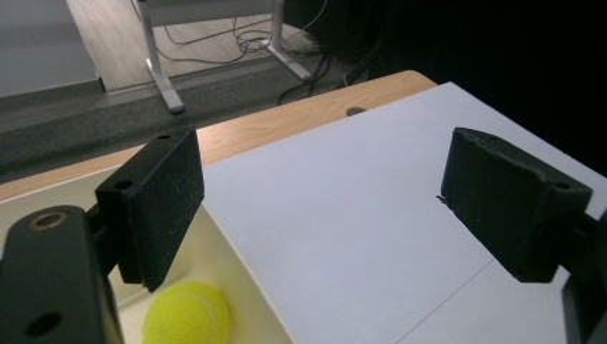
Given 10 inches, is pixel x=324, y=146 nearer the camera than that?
No.
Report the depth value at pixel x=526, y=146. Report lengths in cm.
Around 54.8 centimetres.
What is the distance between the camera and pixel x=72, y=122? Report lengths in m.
Around 1.403 metres.
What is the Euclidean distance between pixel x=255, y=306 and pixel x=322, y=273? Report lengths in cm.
Around 16.3 centimetres.
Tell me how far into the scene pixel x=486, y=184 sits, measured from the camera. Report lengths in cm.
Around 8.7 centimetres.
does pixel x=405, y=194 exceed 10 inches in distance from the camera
Yes.
